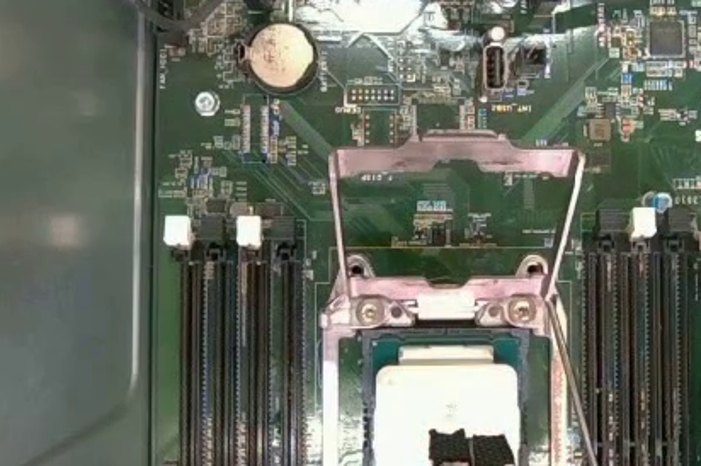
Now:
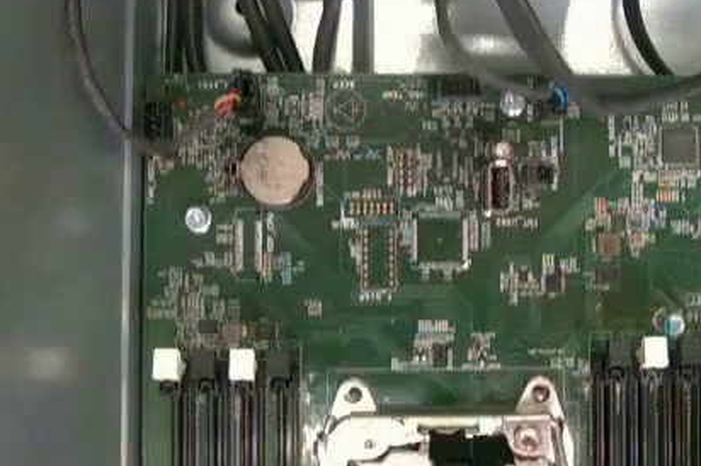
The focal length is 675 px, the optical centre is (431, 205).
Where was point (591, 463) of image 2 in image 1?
[583, 339]
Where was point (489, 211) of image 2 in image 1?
[484, 97]
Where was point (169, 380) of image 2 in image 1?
[179, 246]
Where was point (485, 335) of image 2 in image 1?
[482, 216]
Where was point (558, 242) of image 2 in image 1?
[551, 127]
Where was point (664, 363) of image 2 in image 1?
[652, 232]
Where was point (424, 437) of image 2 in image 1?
[422, 308]
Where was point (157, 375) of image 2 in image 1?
[168, 242]
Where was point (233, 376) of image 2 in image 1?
[240, 242]
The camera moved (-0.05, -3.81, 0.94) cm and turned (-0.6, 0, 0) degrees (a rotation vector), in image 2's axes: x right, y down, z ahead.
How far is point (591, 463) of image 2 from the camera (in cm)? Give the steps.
In image 1: (583, 339)
Lens distortion: small
Corrected for the turn = (583, 339) rotated by (0.6, 0, 0) degrees = (583, 332)
Parallax in y = 332 − 463 = -131 px
Pixels from centre = 332 − 205 = 127 px
Depth = (focal length × move down − pixels from centre × move ahead) / parallax = (675 × (-3.81) − 127 × 0.94) / (-131) = (-2571.75 − 119.38) / (-131) = -2691.13 / (-131) = 20.5 cm
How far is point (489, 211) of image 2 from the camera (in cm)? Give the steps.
In image 1: (484, 97)
Lens distortion: small
Corrected for the turn = (484, 97) rotated by (0.6, 0, 0) degrees = (484, 90)
Parallax in y = 90 − 211 = -121 px
Pixels from centre = 90 − 205 = -115 px
Depth = (focal length × move down − pixels from centre × move ahead) / parallax = (675 × (-3.81) − (-115) × 0.94) / (-121) = (-2571.75 − (-108.1)) / (-121) = -2463.65 / (-121) = 20.4 cm
